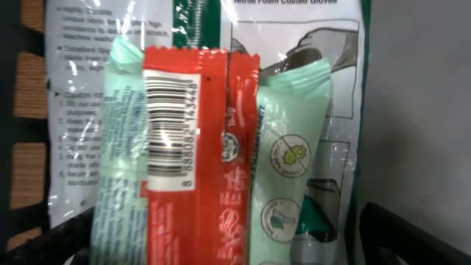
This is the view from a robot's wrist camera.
Sanity check: how long is the barcode located at column 172, row 88 really? -> Around 3.2 cm.
